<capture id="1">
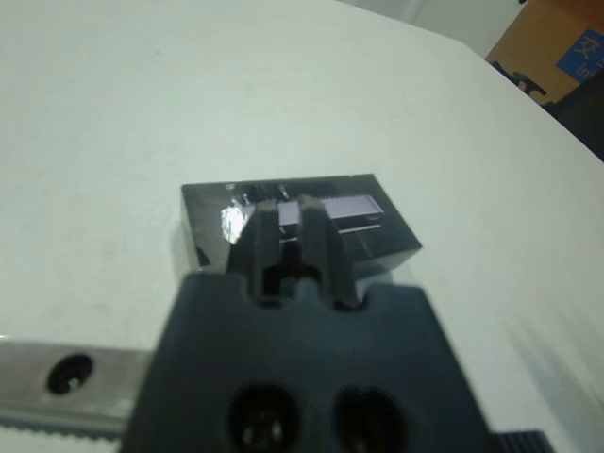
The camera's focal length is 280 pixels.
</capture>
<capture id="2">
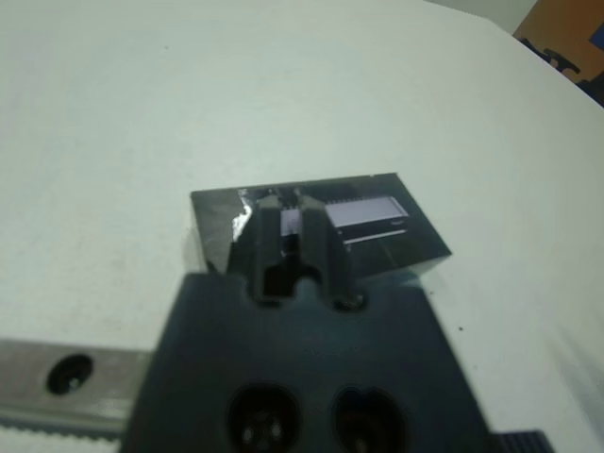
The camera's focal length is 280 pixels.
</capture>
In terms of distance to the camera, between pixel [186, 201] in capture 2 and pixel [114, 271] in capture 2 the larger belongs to pixel [186, 201] in capture 2.
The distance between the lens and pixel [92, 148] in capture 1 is 6in.
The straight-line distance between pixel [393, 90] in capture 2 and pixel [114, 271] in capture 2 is 10in.
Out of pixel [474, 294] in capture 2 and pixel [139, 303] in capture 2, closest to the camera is pixel [139, 303] in capture 2.
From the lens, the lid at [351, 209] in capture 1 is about 6in away.
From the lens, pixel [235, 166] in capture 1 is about 7in away.
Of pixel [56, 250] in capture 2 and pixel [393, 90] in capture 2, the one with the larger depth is pixel [393, 90] in capture 2.
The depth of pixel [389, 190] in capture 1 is 9in.
